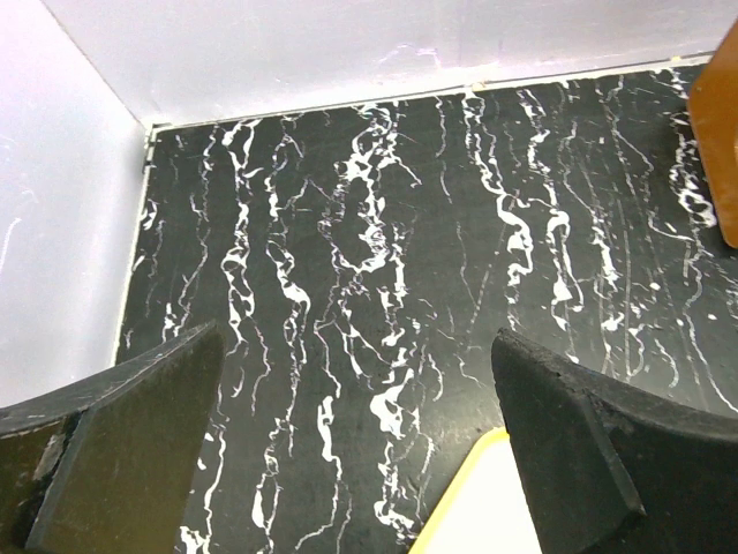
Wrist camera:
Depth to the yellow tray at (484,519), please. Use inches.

In camera coordinates, the yellow tray at (484,519) has a depth of 13.2 in.

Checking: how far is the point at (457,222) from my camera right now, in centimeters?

Looking through the camera, the point at (457,222) is about 44.6 cm away.

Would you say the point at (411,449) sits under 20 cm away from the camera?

no

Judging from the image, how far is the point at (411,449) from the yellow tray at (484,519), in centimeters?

Straight-line distance, the point at (411,449) to the yellow tray at (484,519): 7.3 cm.

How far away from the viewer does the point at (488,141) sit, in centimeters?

The camera is separated from the point at (488,141) by 48.2 cm.

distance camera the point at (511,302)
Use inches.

The point at (511,302) lies at roughly 16.0 in from the camera.

